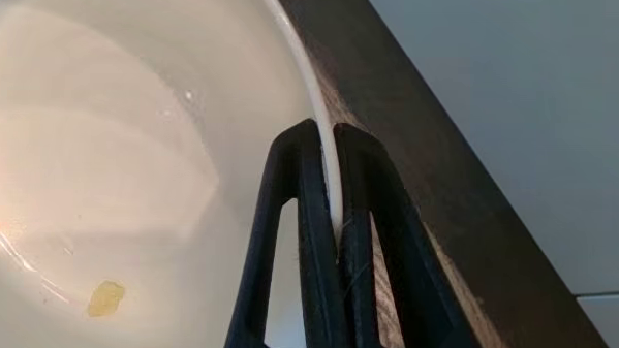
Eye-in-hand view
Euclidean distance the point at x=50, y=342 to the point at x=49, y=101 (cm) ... 6.4
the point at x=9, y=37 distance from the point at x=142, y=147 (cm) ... 4.3
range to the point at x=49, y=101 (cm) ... 17.2
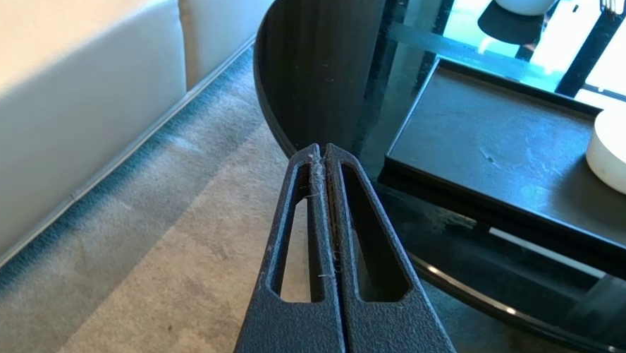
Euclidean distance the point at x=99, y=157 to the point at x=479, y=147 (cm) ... 68.0
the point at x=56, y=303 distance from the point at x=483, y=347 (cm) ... 80.5
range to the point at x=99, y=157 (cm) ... 86.7
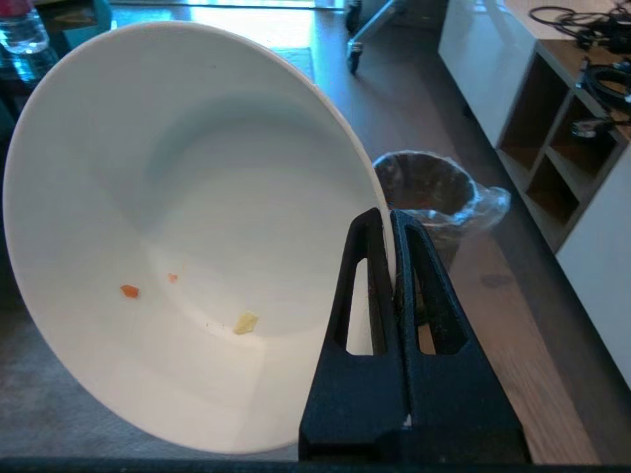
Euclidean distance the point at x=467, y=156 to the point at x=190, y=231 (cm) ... 126.0
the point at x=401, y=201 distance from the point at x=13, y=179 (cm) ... 79.0
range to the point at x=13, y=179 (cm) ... 13.5
